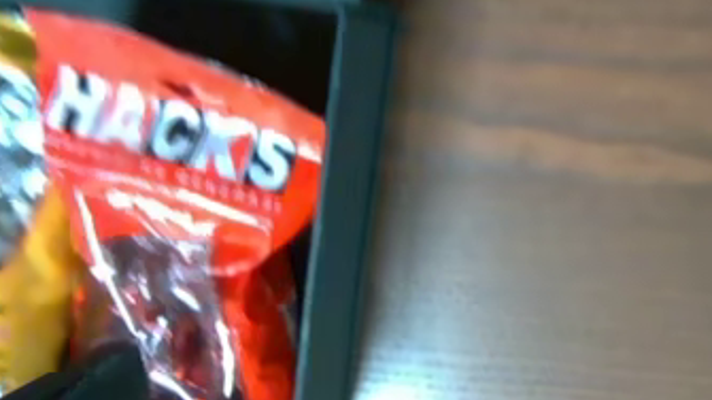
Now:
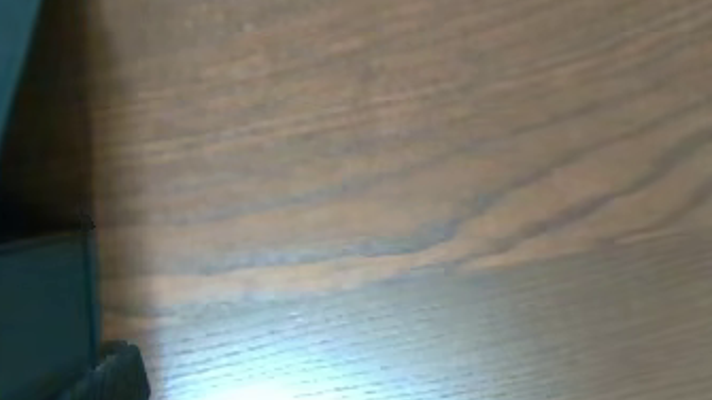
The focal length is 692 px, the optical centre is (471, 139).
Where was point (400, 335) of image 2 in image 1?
[684, 253]
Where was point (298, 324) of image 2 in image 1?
[569, 210]
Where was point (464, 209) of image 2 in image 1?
out of view
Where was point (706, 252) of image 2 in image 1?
out of view
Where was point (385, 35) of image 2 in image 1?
out of view
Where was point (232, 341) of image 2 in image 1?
[486, 208]
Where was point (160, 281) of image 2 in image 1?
[418, 117]
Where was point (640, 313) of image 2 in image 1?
out of view
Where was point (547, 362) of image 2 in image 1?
out of view
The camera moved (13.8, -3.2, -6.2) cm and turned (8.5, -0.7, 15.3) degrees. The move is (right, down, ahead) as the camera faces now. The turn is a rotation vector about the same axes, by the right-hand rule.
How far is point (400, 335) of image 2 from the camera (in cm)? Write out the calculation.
In image 1: (684, 253)
Lens distortion: small
Without the rotation = (684, 253) rotated by (-8.5, 0.7, -15.3) degrees = (737, 297)
Shift in x = 737 − 400 = 337 px
Pixels from centre = 737 − 471 = 266 px
Depth = (focal length × move right − pixels from centre × move ahead) / shift = (692 × 13.8 − 266 × (-6.2)) / 337 = (9549.6 − (-1649.2)) / 337 = 11198.8 / 337 = 33.2 cm
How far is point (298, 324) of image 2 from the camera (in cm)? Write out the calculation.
In image 1: (569, 210)
Lens distortion: small
Without the rotation = (569, 210) rotated by (-8.5, 0.7, -15.3) degrees = (610, 284)
Shift in x = 610 − 298 = 312 px
Pixels from centre = 610 − 471 = 139 px
Depth = (focal length × move right − pixels from centre × move ahead) / shift = (692 × 13.8 − 139 × (-6.2)) / 312 = (9549.6 − (-861.8)) / 312 = 10411.4 / 312 = 33.4 cm
